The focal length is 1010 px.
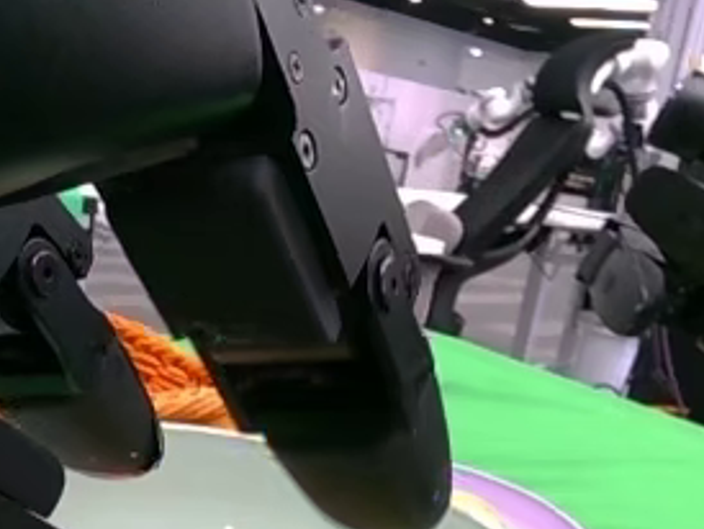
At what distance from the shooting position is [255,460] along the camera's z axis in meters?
0.341

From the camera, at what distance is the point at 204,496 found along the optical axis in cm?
33.5

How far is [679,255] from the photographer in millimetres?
376

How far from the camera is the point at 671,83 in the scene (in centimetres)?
264.9

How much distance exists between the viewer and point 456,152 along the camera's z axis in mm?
2696

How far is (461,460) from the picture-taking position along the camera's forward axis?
0.632 m

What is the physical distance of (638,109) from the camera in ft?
8.444

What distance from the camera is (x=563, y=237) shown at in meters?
3.259
